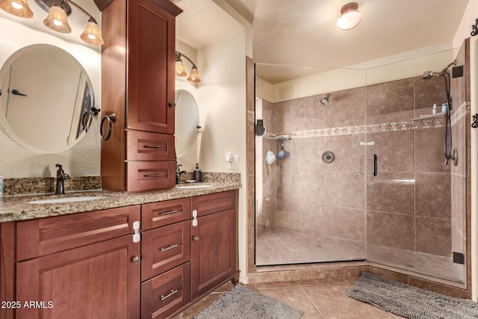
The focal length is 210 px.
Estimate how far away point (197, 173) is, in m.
2.299
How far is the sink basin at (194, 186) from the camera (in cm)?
194.6
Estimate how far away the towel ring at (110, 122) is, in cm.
149.1
